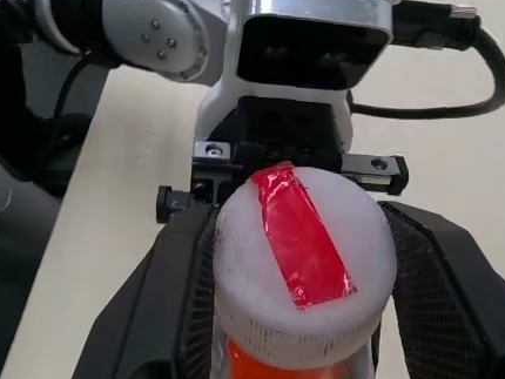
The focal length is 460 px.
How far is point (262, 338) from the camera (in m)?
0.086
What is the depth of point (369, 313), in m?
0.084
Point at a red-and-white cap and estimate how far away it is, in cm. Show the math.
Pixel: (302, 257)
Edges: (304, 168), (304, 367)
Size in the image = 367 - 168 = 199 px
Physical size ~ 4.1 cm
Depth = focal length * physical size / size in the image = 460 * 4.1 / 199 = 9.5 cm
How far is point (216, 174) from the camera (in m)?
0.159
